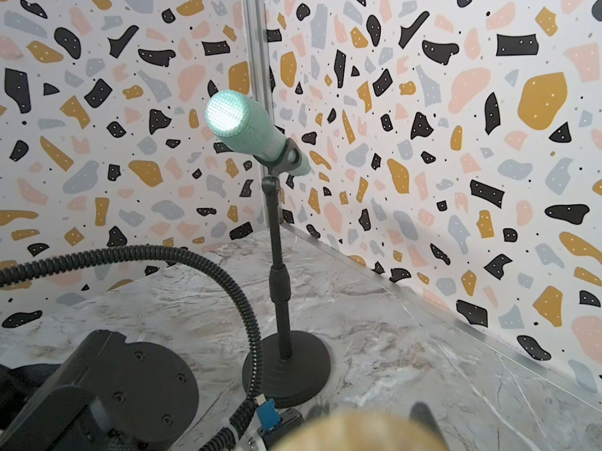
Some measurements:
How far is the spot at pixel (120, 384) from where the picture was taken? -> 0.218 m
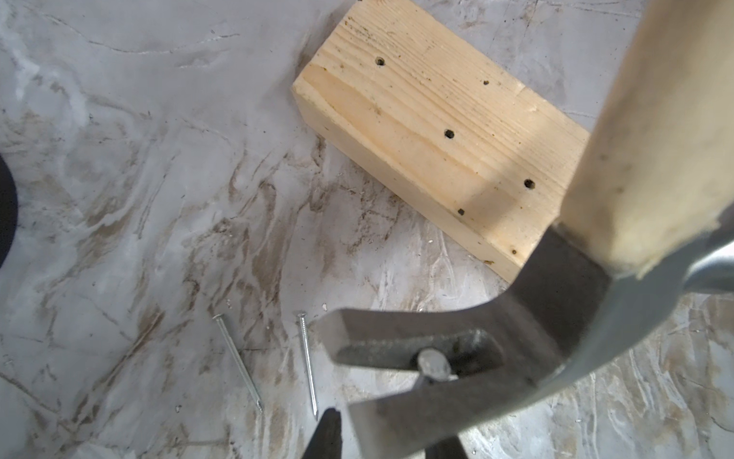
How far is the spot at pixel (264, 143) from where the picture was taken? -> 0.210 m
